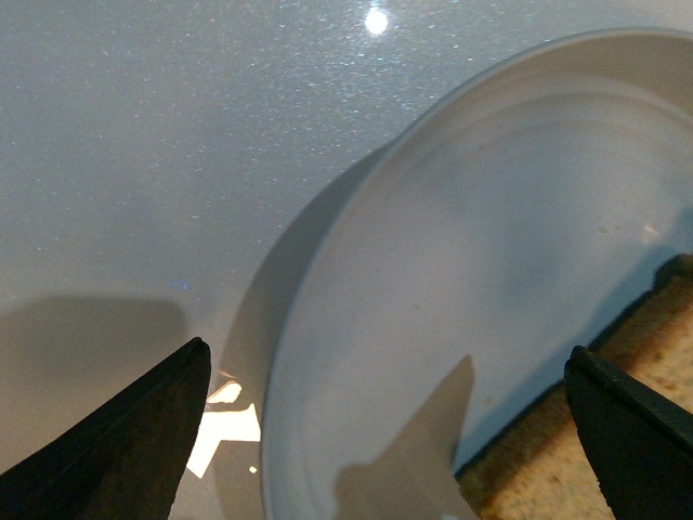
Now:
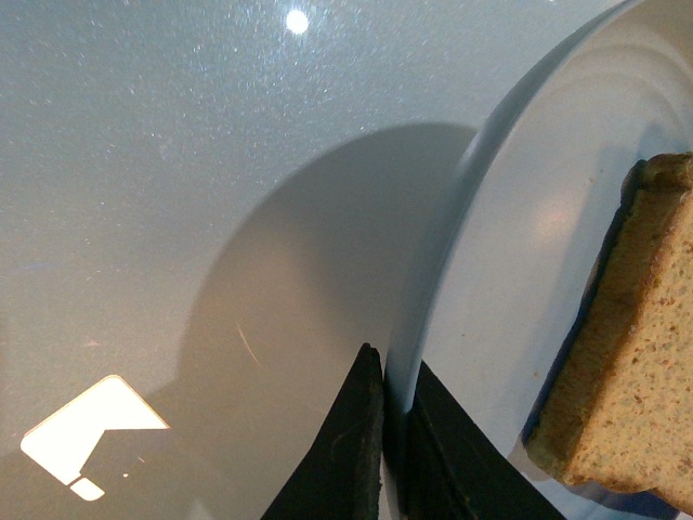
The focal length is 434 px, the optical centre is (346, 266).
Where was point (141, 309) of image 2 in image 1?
hidden
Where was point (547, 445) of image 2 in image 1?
moved
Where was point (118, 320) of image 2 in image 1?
hidden
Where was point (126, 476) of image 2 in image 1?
out of view
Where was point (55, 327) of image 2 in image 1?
hidden
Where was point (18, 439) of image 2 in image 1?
out of view
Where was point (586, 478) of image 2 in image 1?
out of view
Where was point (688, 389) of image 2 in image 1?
out of view
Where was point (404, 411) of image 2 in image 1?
on the gripper
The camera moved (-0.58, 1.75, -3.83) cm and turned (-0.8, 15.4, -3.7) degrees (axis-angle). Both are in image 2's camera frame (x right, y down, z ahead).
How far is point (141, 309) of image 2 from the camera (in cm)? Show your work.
Match in image 1: hidden, so can't triangulate
Estimated depth ≈ 14.2 cm
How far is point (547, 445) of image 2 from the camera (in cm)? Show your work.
Match in image 1: it moved, so can't triangulate
Estimated depth ≈ 14.1 cm
